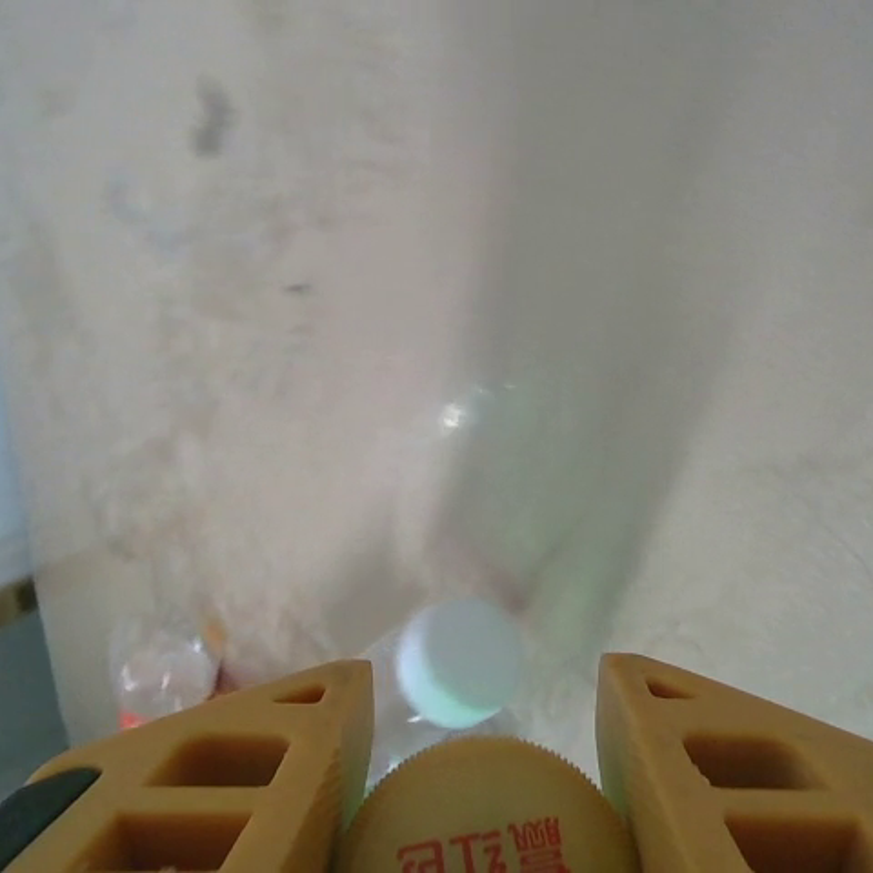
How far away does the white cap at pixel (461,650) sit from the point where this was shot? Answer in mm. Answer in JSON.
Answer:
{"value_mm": 229}
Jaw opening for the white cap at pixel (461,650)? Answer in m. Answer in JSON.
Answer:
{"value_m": 0.042}
